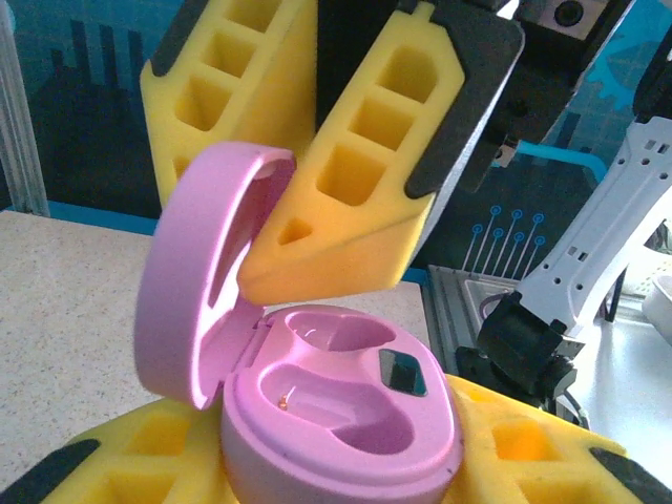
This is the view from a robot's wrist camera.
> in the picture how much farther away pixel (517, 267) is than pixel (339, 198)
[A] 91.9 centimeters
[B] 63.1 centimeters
[B] 63.1 centimeters
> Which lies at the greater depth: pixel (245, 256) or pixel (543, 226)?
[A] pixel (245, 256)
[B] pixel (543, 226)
[B] pixel (543, 226)
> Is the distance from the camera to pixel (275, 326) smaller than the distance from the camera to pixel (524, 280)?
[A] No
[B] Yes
[B] Yes
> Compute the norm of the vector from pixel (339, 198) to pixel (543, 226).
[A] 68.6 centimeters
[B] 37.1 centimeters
[A] 68.6 centimeters
